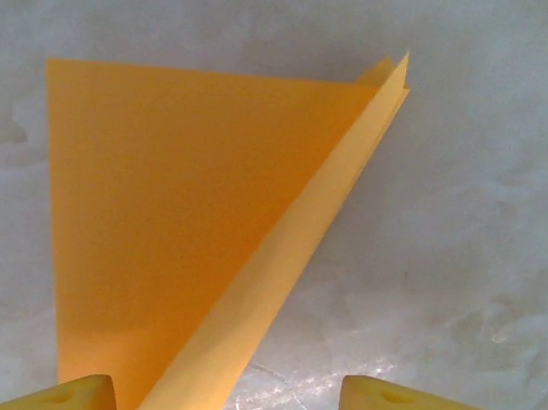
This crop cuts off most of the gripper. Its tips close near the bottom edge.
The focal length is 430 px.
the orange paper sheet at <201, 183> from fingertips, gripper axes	0.3 inches to the left, 1.4 inches up and 1.5 inches forward
